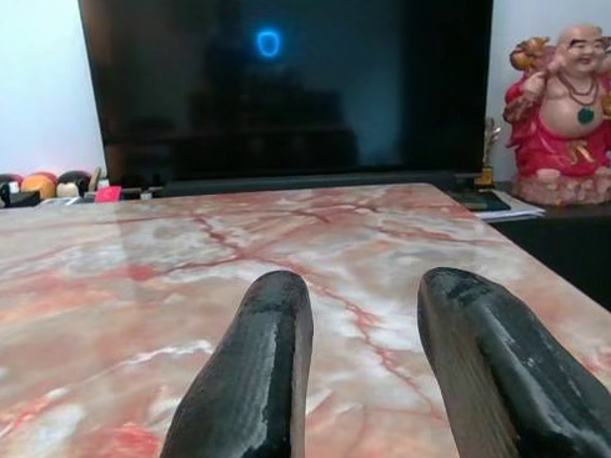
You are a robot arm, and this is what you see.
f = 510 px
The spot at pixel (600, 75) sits one hundred thirty-four centimetres from the camera.
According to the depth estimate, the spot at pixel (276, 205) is seventy-nine centimetres from the camera.
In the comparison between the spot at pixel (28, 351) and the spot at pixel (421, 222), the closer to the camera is the spot at pixel (28, 351).
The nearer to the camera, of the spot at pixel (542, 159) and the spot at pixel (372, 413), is the spot at pixel (372, 413).
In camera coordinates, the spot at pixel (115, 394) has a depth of thirty-two centimetres.
